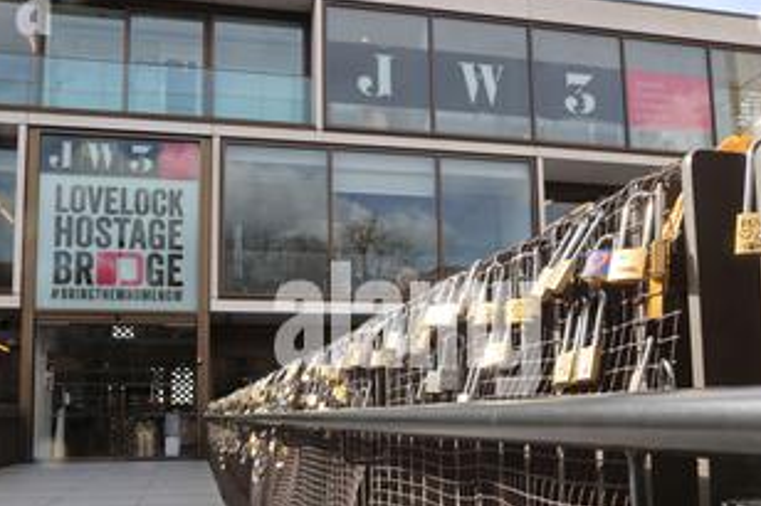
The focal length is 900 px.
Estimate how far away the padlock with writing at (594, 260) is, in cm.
147.0
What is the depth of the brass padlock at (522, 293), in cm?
209.0
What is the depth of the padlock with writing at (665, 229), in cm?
129.7
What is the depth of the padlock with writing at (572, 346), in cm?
162.3
